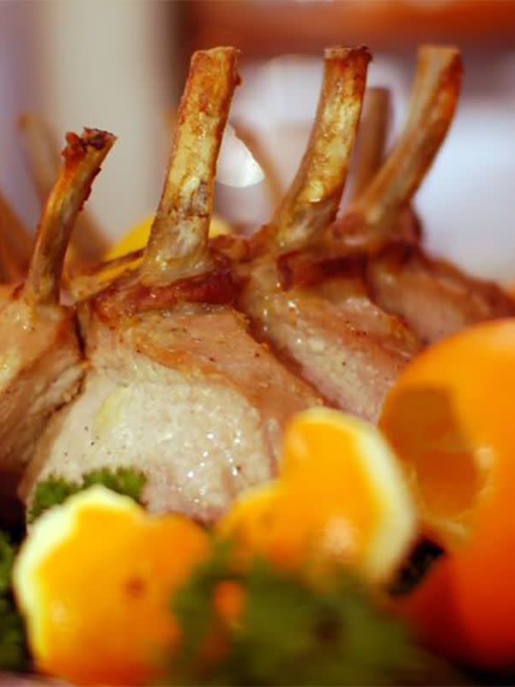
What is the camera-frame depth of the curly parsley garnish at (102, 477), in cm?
65.2
